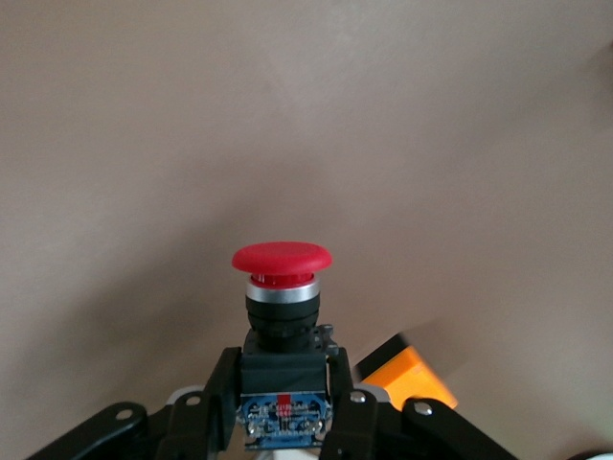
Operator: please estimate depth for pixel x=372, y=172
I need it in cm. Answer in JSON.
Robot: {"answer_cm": 39.3}
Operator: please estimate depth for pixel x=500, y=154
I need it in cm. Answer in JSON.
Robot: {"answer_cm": 40.0}
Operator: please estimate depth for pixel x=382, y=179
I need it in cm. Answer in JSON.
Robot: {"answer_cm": 39.6}
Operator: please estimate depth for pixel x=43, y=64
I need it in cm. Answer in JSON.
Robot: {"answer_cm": 33.5}
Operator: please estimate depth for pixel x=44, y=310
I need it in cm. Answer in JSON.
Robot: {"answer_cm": 40.0}
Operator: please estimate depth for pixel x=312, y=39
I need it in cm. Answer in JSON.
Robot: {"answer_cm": 35.1}
